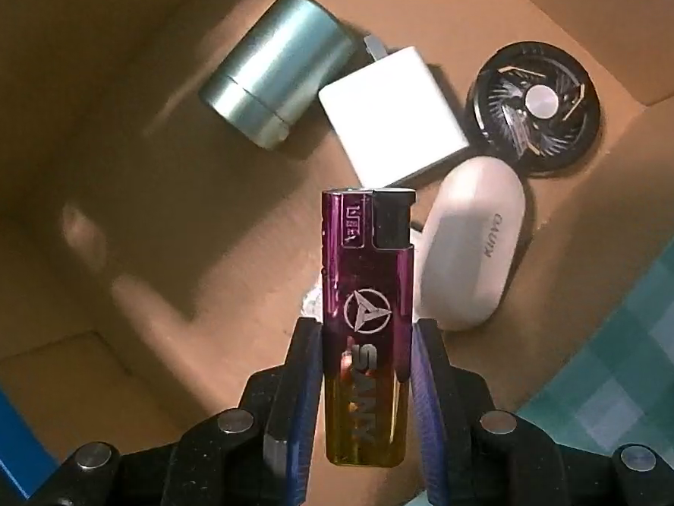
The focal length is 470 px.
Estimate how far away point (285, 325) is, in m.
0.217
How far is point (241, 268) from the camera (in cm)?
21.9
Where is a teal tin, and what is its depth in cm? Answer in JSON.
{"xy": [278, 77], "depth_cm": 18.0}
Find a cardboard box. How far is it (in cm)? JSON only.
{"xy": [27, 119], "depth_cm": 19.0}
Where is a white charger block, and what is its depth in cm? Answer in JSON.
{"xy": [392, 123], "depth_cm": 18.8}
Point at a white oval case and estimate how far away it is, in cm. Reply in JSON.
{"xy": [471, 248], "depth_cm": 17.0}
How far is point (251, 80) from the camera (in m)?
0.179
